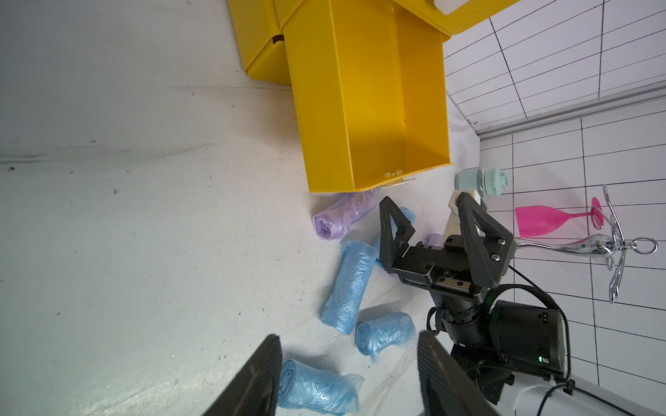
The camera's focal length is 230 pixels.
Does reaching the light blue crinkly plastic roll seen at (359, 253) mean moving the hand left or right? -> Right.
In the approach direction, what's the distance between the fingertips and the light blue crinkly plastic roll seen at (359, 253)? -> 19.6 cm.
